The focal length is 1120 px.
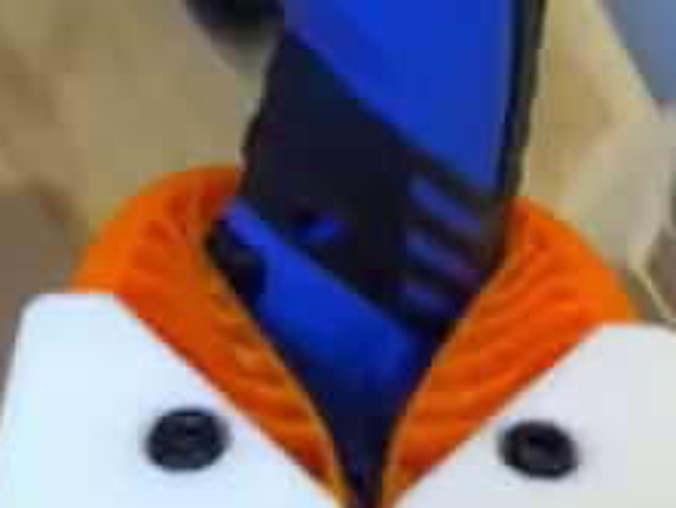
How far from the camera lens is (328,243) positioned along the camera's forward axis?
174 mm

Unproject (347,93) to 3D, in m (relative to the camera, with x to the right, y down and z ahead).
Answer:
(0.001, -0.024, 0.168)

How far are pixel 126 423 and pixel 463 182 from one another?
0.06m

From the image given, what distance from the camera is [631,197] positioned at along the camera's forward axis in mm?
415

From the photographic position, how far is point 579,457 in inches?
5.39

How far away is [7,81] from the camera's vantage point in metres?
0.28

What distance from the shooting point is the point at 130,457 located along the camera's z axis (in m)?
0.14

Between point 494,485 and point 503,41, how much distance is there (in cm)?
6.7

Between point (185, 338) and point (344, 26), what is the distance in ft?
0.17

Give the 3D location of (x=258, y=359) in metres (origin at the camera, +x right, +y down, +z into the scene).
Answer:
(-0.011, 0.015, 0.159)

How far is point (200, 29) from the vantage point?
0.34 metres

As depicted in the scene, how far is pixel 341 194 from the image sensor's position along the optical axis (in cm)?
17.2

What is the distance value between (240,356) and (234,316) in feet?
0.03

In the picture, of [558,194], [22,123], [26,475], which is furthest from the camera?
[558,194]

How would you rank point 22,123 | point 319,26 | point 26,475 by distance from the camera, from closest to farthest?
1. point 26,475
2. point 319,26
3. point 22,123

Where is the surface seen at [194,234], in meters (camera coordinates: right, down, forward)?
(-0.022, -0.003, 0.176)

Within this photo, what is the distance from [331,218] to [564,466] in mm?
55

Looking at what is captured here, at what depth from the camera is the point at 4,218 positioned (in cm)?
27.4

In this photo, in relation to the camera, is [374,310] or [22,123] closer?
[374,310]

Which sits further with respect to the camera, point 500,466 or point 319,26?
point 319,26

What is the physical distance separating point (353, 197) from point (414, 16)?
29 mm

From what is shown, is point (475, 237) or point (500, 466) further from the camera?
point (475, 237)

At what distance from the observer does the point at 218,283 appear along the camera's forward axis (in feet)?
0.56
